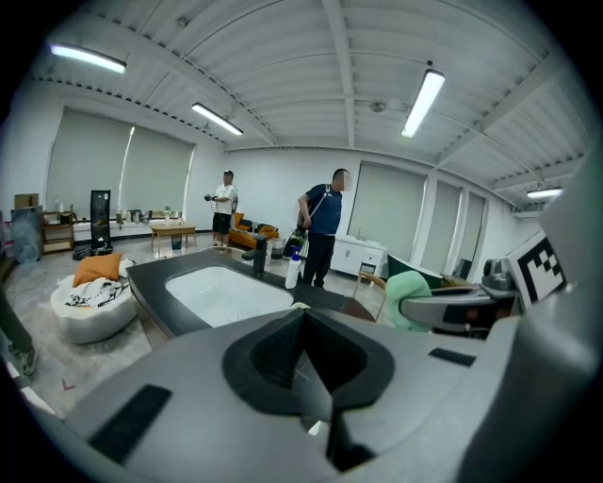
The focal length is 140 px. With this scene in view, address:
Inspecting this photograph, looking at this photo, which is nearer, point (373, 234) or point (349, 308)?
point (349, 308)

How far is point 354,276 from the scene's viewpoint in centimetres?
255.1

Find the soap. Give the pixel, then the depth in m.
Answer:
[292,274], 0.516 m

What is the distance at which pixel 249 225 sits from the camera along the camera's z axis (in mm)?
3209

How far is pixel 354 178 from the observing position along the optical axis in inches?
101.54

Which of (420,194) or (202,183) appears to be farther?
(202,183)

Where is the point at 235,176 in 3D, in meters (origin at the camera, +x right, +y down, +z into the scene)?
(-1.761, -1.664, 3.360)

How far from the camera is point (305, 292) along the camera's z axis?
20.62 inches

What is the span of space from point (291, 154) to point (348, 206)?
170.2 cm

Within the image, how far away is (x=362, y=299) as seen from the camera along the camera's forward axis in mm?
1816

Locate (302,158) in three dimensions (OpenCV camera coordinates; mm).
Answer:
(19, -1756, 2831)

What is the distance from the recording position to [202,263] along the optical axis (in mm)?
567

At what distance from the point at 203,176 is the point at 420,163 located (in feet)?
16.252

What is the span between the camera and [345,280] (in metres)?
2.336

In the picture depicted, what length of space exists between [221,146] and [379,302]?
195.71 inches

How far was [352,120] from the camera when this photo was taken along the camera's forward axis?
1.592 m

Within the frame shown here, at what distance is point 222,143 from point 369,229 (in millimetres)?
4325
